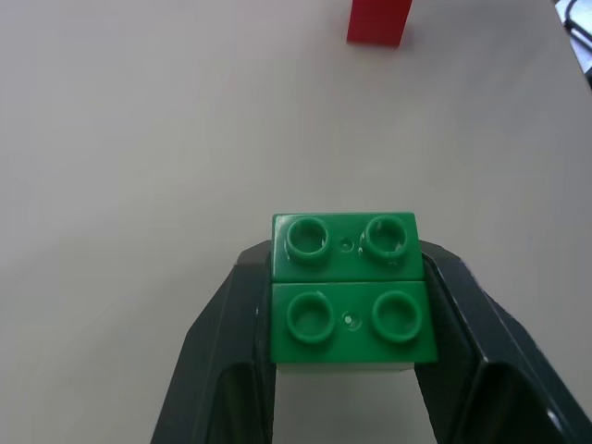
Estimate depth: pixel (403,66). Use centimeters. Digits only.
19.5
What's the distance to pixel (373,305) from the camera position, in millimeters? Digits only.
73
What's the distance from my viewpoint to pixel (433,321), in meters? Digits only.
0.072
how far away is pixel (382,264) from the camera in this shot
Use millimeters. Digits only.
78
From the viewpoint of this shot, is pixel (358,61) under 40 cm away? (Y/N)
Y
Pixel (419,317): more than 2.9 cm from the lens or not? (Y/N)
Y
